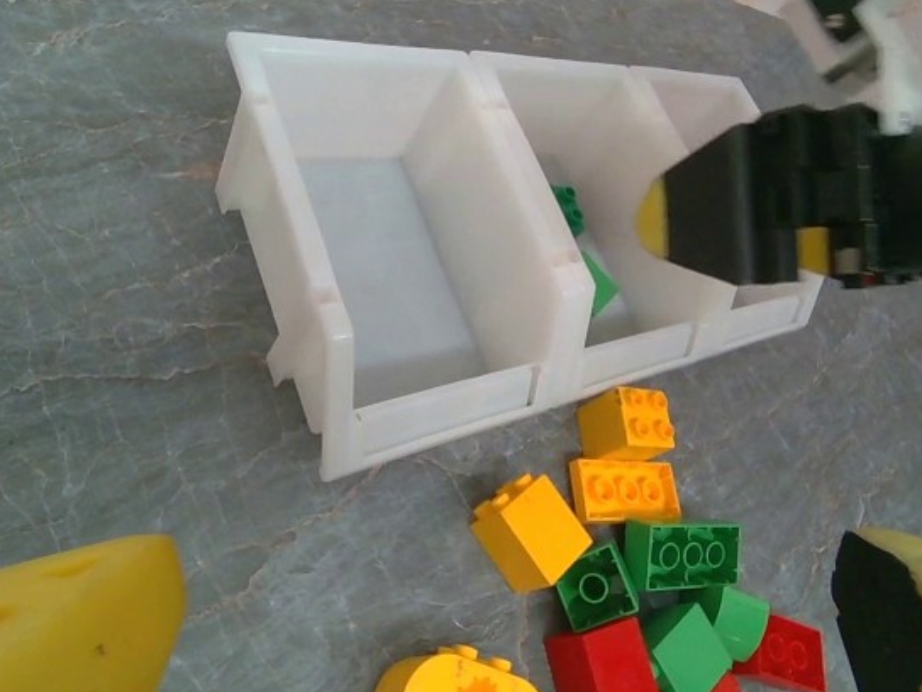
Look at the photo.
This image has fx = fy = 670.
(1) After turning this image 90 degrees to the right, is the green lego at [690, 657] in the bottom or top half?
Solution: bottom
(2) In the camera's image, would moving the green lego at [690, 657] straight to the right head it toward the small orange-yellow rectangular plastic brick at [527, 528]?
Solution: no
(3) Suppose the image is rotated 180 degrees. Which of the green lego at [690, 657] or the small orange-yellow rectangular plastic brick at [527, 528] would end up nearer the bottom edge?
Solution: the small orange-yellow rectangular plastic brick
